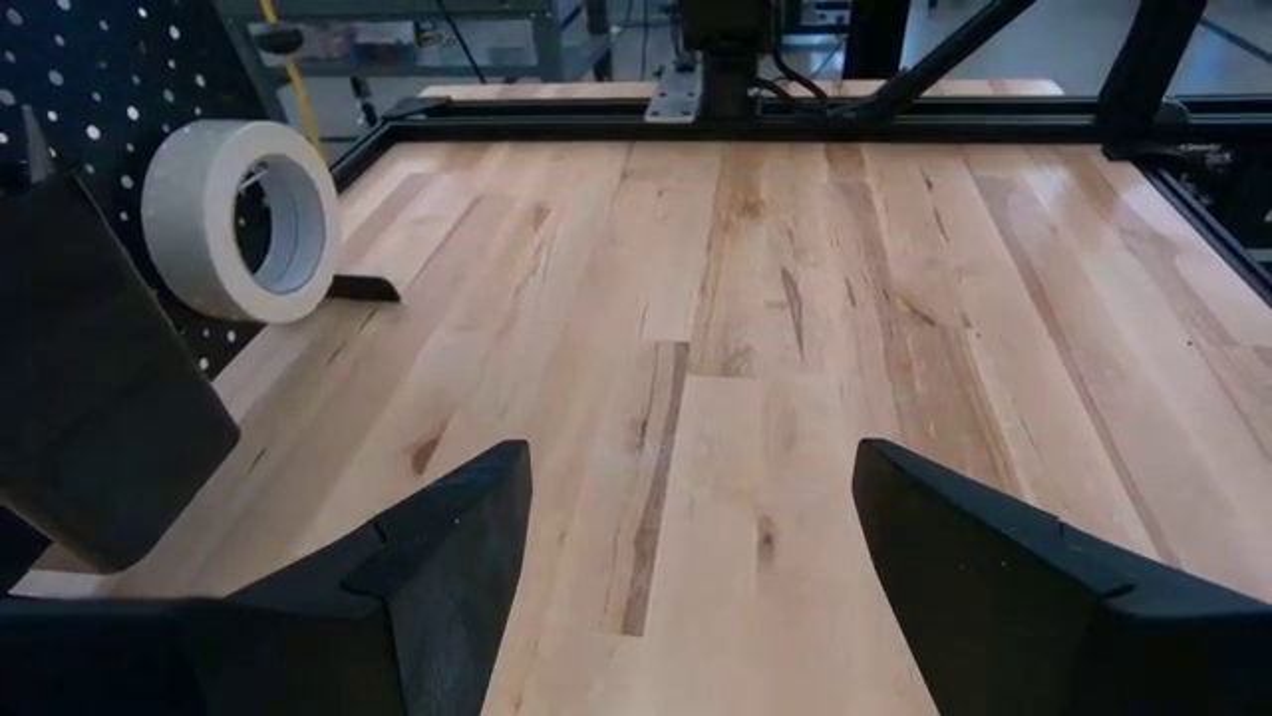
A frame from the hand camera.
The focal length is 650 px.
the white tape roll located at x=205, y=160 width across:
11.4 cm
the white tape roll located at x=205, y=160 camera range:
32.7 cm
